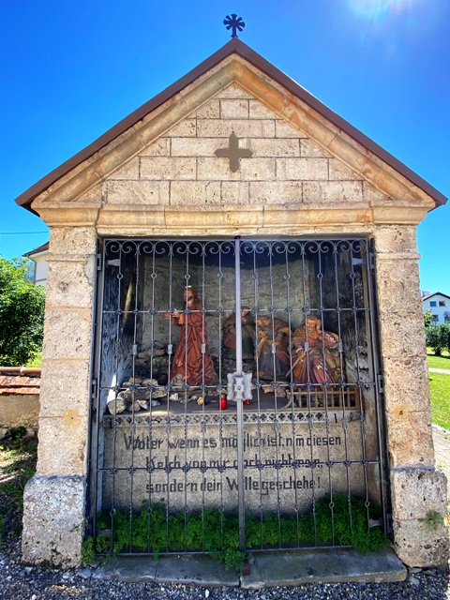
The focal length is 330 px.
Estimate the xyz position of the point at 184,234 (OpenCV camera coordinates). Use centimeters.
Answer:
(-40, -64, 327)

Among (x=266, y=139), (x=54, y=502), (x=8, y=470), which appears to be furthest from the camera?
(x=8, y=470)

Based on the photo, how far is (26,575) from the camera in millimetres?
2707

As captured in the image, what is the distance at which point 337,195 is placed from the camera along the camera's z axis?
3.30 metres

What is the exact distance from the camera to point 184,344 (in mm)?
4242

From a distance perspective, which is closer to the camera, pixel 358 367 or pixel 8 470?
pixel 358 367

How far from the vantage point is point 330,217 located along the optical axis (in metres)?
3.24

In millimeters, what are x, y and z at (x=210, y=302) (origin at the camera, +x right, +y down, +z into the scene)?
(-251, 41, 5734)

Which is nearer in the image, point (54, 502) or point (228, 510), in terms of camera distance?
point (54, 502)

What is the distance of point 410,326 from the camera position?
3.14 m

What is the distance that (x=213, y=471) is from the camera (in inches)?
133

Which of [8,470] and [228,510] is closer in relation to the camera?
[228,510]

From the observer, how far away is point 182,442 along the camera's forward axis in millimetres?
3385

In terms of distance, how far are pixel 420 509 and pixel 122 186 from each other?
404 cm

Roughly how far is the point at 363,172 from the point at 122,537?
4.12 meters

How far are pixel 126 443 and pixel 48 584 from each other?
3.80ft

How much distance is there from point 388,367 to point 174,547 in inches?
101

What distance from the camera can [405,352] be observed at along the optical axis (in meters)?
3.11

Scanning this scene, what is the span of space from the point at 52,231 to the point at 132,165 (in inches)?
39.7

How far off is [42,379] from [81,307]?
730mm

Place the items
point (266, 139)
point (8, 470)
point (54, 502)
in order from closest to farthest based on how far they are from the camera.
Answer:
point (54, 502) → point (266, 139) → point (8, 470)

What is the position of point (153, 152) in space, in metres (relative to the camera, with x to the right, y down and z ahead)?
(-0.72, -1.47, 3.31)

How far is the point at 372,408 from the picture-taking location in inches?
132
